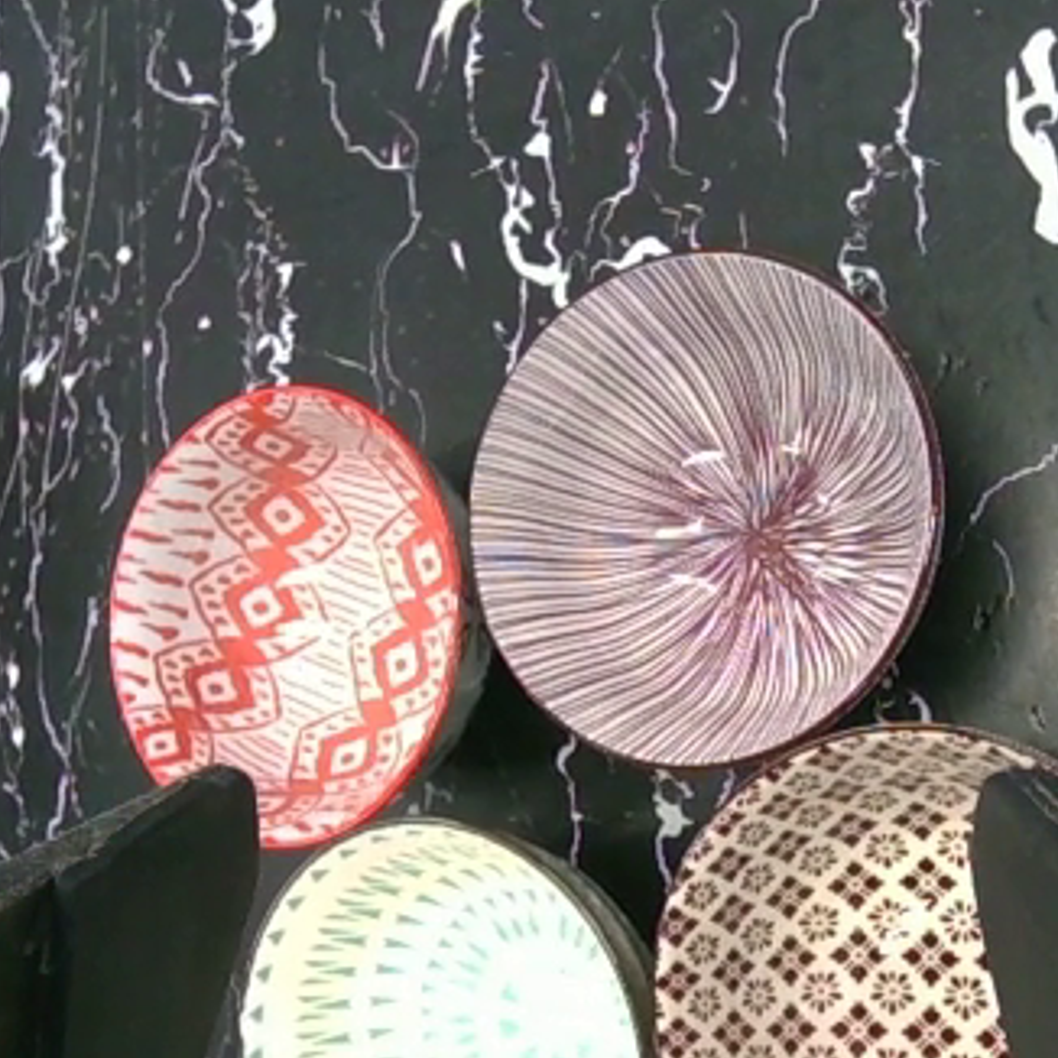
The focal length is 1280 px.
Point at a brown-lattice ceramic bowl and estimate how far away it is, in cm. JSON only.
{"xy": [822, 984], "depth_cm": 29.9}
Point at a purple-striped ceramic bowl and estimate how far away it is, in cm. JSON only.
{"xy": [705, 475], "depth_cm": 32.0}
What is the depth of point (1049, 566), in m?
0.297
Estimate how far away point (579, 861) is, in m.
0.348
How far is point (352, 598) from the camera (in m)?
0.373
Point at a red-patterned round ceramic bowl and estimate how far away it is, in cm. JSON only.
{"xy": [296, 634], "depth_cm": 37.6}
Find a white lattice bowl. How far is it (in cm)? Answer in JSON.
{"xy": [446, 1007], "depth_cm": 34.8}
